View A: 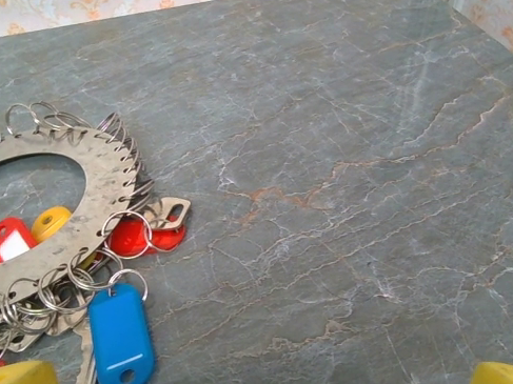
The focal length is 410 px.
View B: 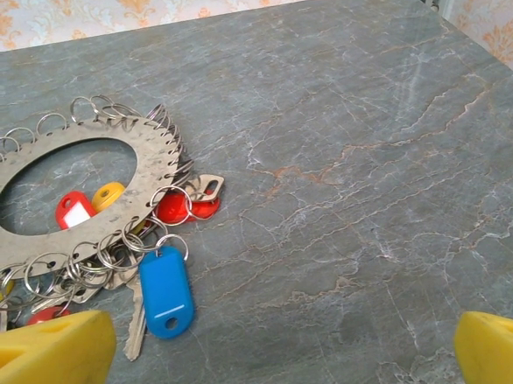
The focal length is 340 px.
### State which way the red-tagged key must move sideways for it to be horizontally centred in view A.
right

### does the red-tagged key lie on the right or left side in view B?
left

